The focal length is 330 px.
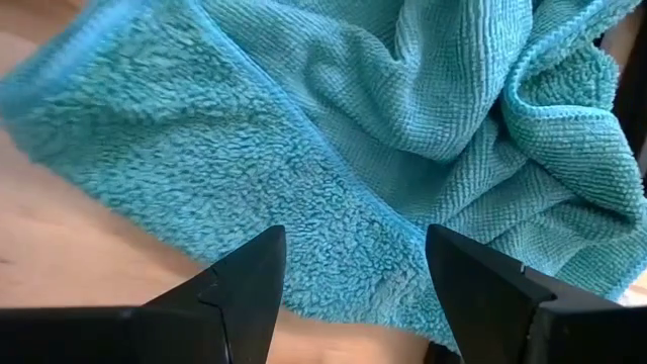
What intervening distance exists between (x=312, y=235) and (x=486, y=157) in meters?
0.068

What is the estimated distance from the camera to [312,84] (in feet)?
0.377

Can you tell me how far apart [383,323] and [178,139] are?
103 mm

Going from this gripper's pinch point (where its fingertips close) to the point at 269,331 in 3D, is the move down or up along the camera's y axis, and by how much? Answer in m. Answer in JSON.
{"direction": "down", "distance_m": 0.021}

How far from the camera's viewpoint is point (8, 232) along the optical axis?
0.106m

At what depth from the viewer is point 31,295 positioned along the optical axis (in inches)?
4.30

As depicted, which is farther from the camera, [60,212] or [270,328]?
[60,212]

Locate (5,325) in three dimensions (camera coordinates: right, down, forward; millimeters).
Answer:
(-34, 15, 34)

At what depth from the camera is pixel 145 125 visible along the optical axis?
0.338 ft

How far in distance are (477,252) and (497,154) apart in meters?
0.050

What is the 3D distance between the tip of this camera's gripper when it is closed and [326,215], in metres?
0.018

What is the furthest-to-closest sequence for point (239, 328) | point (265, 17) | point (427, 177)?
1. point (427, 177)
2. point (265, 17)
3. point (239, 328)

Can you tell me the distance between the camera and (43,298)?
0.110 meters

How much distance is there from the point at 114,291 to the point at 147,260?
15 mm

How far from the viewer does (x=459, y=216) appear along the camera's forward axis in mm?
126

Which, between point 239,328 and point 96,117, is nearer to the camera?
point 239,328

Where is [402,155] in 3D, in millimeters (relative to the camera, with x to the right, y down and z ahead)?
(28, -10, 126)

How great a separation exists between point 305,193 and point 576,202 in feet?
0.332

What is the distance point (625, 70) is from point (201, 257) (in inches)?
7.43

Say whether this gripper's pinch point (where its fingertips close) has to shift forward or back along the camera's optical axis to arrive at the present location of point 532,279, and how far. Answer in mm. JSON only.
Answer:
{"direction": "back", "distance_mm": 42}

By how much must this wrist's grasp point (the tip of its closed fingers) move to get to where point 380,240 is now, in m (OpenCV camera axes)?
(0.009, 0.003, 0.014)

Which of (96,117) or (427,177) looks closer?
(96,117)

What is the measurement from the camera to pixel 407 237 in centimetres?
12.3

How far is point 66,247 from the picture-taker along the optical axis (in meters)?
0.110

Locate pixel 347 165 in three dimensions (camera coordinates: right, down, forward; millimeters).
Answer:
(6, -6, 122)

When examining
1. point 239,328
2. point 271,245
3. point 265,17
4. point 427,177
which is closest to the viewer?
point 239,328

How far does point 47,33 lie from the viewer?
104mm
